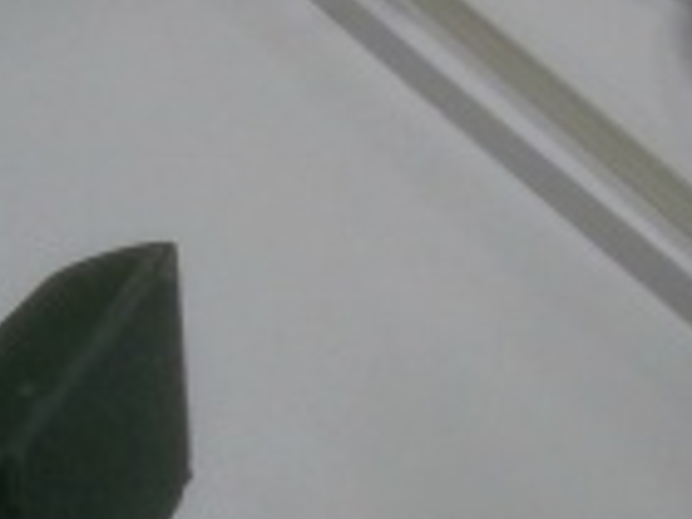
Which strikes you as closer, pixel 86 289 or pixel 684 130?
pixel 86 289

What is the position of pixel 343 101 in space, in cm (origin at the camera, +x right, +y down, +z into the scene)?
(0.0, -4.1, 28.0)

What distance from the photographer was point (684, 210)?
0.250 m

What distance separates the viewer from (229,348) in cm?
22.8

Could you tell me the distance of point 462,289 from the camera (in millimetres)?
237

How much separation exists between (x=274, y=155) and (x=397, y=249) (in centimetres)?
4.3

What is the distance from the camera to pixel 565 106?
27.6cm

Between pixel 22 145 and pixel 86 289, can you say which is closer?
pixel 86 289

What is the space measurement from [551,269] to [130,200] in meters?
0.099

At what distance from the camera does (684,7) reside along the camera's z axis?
0.307 m

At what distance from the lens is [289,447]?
0.694ft

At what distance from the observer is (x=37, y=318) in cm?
8.7

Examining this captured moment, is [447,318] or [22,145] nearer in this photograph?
[447,318]

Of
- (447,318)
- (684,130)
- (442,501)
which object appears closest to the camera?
(442,501)

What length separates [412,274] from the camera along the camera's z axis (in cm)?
24.0

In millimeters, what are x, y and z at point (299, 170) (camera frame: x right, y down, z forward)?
(-11, -22, 263)

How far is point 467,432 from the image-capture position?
212 mm

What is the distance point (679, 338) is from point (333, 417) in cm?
7.6

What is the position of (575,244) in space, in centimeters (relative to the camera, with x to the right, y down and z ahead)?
(5.3, -0.3, 24.4)

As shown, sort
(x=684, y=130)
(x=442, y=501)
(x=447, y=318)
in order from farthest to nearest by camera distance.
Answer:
(x=684, y=130) > (x=447, y=318) > (x=442, y=501)

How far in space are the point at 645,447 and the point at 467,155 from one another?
0.294ft

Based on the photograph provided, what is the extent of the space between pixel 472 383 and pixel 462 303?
0.021 m
